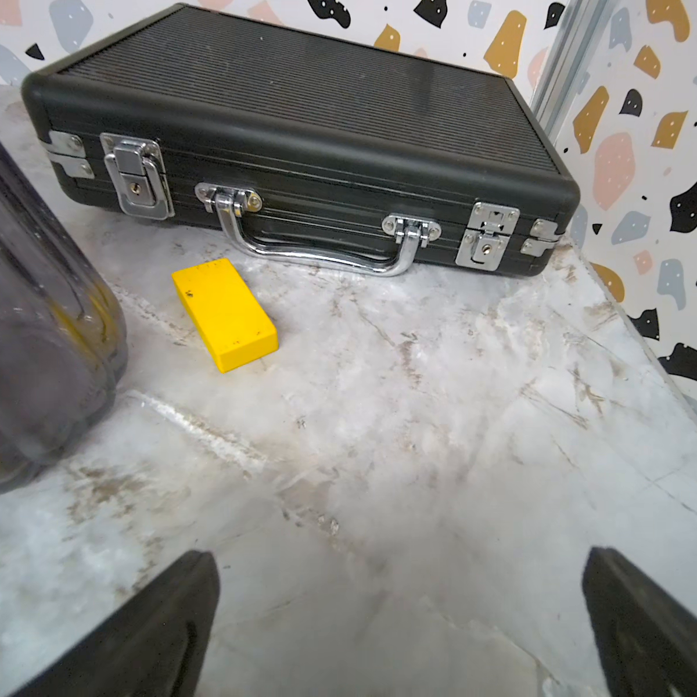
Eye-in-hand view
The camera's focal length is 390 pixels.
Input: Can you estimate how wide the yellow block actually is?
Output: ~1.2 inches.
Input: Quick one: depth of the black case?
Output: ~8.5 inches.
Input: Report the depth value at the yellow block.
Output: ~7.4 inches.
